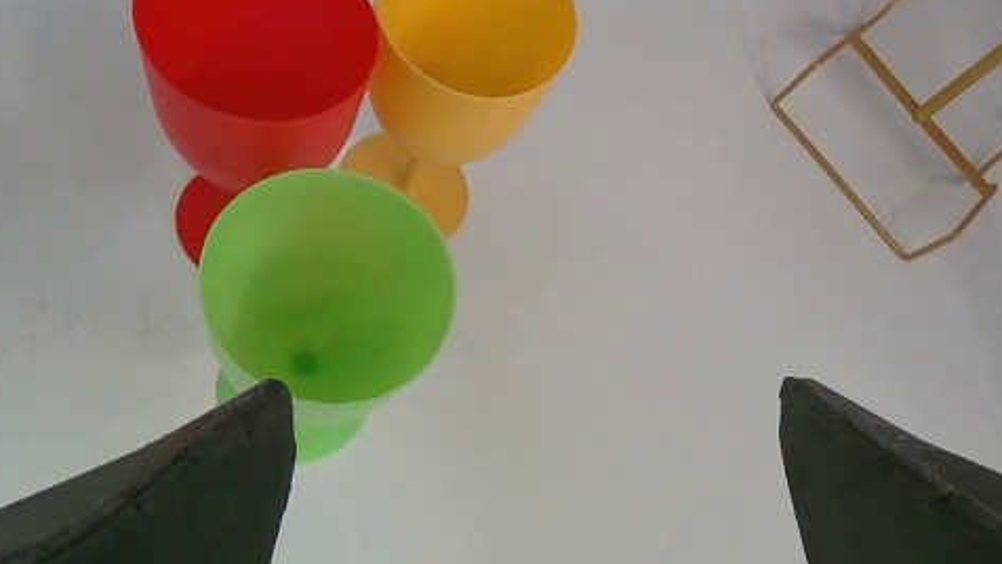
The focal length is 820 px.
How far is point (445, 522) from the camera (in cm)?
41.9
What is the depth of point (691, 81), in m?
0.570
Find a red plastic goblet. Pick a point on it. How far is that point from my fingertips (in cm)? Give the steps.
Where the fingertips would meet: at (535, 400), depth: about 14.9 cm
Red plastic goblet: at (257, 34), depth: about 33.3 cm
Forward = object depth - fingertip depth = 33.3 - 14.9 = 18.4 cm
Right of the fingertips: about -11.6 cm
Down from the fingertips: about -12.6 cm
Straight-line distance = sqrt(forward^2 + right^2 + down^2) = sqrt(18.4^2 + (-11.6)^2 + (-12.6)^2) = 25.1 cm
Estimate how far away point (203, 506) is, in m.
0.109
